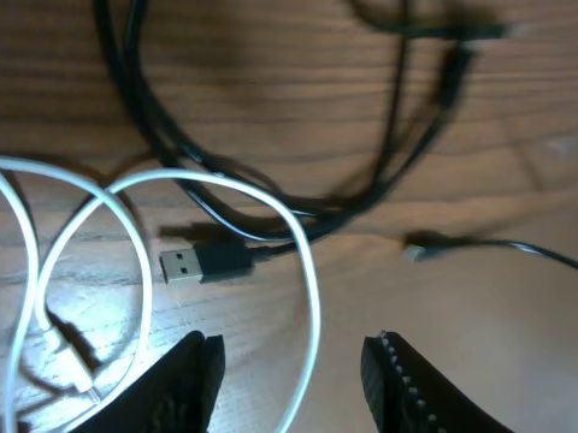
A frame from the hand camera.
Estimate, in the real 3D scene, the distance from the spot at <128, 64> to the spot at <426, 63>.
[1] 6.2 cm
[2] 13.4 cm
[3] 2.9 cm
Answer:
[2] 13.4 cm
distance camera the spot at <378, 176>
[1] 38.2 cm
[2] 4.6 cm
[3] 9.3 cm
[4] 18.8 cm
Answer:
[4] 18.8 cm
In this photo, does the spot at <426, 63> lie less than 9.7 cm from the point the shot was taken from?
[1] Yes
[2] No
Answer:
[2] No
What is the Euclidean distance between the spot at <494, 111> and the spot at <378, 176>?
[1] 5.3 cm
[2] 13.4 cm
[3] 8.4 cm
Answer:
[3] 8.4 cm
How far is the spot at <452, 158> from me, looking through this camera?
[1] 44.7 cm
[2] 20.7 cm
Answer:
[2] 20.7 cm
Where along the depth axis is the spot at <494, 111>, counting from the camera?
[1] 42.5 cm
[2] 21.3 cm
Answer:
[2] 21.3 cm
